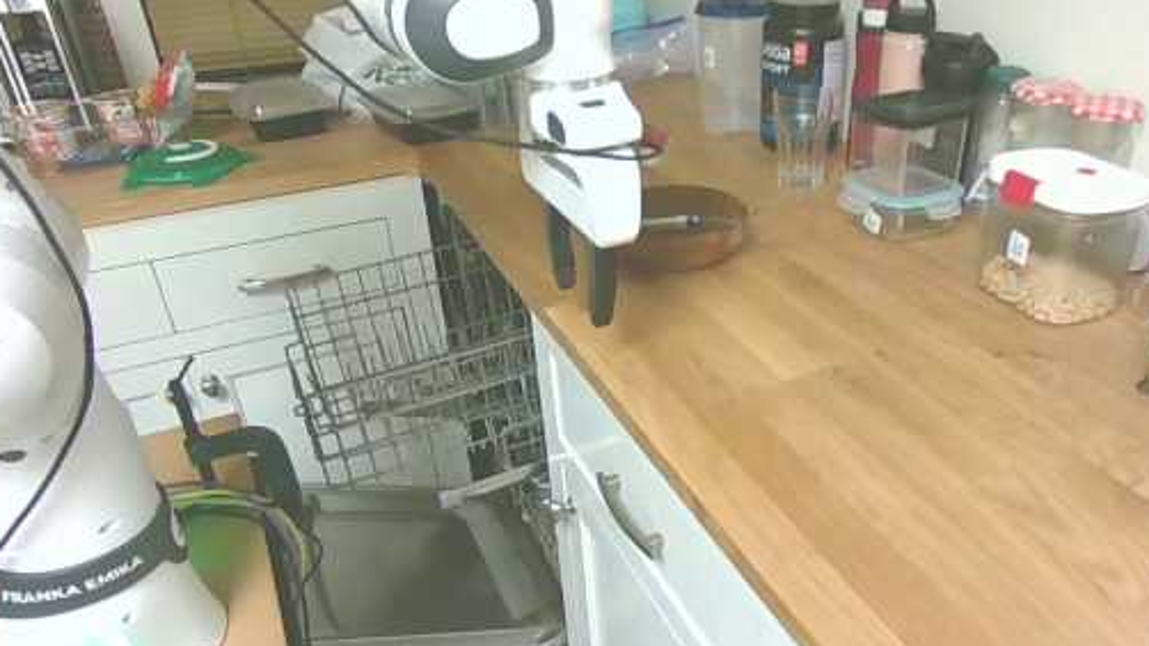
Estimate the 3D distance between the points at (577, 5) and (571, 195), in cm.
15.5
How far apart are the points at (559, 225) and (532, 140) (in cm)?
8.3
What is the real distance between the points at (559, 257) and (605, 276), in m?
0.097
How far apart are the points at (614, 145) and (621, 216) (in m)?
0.057
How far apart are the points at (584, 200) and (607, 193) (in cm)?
3.2
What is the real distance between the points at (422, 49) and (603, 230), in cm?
18.9
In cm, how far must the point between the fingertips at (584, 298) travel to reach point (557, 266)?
4.6
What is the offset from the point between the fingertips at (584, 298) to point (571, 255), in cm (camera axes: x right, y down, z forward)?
-1.6, -4.3, 1.9
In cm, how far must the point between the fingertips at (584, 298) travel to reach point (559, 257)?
5.0
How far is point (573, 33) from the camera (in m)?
0.698
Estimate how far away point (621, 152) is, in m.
0.714
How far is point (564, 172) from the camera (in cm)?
76.7
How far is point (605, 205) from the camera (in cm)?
71.1
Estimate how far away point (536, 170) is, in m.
0.830
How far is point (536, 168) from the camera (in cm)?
82.8
